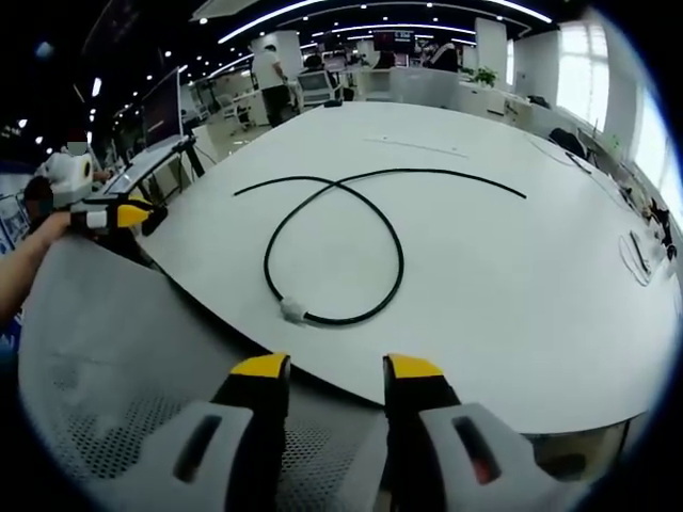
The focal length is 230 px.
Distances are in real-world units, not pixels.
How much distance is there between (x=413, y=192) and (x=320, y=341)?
1.000 ft

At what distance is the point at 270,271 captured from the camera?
30.8cm

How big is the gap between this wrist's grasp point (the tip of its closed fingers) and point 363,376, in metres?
0.098

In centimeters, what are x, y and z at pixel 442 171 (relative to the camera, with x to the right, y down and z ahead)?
(22.1, -19.2, 43.2)

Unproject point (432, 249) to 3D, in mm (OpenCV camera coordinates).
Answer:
(128, -14, 297)

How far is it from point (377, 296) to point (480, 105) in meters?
3.166

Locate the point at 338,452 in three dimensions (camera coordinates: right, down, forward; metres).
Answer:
(-0.002, 0.179, 0.151)

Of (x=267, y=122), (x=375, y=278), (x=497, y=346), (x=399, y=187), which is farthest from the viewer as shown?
(x=267, y=122)

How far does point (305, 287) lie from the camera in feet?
0.930

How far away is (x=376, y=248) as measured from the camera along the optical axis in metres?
0.312

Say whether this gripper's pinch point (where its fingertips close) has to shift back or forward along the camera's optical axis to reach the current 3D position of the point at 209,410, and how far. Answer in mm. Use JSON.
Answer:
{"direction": "back", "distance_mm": 74}

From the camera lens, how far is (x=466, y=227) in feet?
1.037

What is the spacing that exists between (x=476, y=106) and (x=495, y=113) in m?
1.981

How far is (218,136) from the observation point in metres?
3.874

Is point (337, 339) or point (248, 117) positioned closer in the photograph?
point (337, 339)

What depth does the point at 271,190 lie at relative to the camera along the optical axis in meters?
0.456

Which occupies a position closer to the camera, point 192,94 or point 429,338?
point 429,338

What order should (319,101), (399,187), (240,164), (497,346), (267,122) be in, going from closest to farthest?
1. (497,346)
2. (399,187)
3. (240,164)
4. (319,101)
5. (267,122)

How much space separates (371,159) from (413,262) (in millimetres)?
315

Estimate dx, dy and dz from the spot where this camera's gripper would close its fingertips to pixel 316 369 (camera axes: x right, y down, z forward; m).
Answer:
(-0.030, 0.053, 0.087)

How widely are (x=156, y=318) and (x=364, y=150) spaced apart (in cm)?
58.1

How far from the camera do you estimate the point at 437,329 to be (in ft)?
0.736

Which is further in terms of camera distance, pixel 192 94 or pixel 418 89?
pixel 192 94

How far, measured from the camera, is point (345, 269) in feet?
0.968

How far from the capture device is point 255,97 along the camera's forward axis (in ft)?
11.104

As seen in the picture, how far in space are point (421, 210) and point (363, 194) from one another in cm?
11.0

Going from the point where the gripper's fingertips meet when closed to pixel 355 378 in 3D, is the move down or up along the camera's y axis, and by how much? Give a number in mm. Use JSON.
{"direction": "down", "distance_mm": 58}
